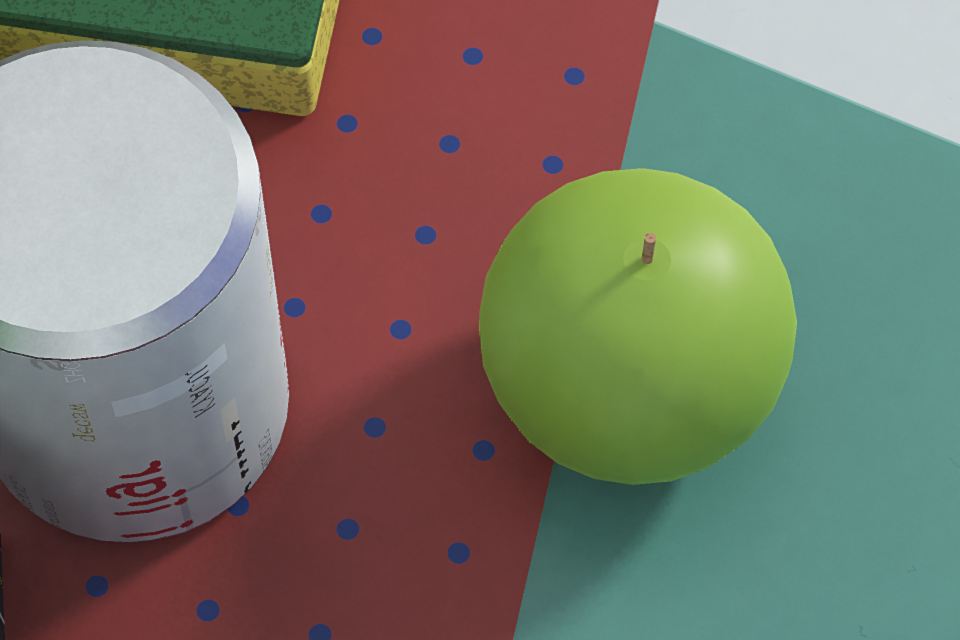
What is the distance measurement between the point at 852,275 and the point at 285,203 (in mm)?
143

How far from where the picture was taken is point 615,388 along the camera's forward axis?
550 millimetres

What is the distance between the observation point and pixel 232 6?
2.044 feet

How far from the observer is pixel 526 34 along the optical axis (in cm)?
65.6

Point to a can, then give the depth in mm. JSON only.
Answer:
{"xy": [131, 295], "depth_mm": 499}

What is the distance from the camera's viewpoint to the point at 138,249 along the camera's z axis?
504mm

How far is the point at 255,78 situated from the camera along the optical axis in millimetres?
629

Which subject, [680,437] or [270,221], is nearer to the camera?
[680,437]

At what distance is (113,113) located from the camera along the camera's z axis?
0.52 metres

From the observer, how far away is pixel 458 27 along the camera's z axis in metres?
0.66

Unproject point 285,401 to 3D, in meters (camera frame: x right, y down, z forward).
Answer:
(-0.046, 0.019, 0.597)

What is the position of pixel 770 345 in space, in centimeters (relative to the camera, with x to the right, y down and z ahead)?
(6.5, 0.6, 56.0)

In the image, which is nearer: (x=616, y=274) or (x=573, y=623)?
(x=616, y=274)

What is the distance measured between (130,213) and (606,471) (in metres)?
0.13

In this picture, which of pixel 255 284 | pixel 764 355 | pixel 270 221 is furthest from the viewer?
pixel 270 221

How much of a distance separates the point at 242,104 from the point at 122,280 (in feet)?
0.49

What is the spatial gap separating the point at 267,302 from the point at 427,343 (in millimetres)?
81

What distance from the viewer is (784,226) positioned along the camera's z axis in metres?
0.63
